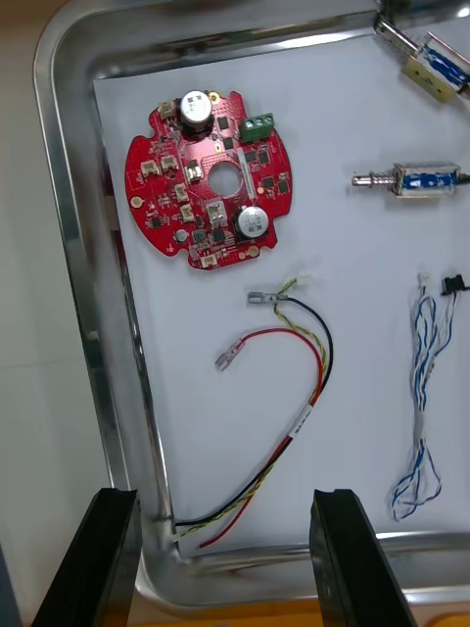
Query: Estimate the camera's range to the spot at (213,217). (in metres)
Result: 0.211 m
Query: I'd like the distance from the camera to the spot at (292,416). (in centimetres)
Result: 23.9 cm
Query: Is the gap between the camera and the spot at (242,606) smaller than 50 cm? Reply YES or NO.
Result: YES
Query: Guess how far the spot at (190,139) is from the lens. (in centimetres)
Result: 20.4 cm
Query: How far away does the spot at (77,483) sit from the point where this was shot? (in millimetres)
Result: 258 mm
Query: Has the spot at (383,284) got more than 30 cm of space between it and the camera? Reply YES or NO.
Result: NO
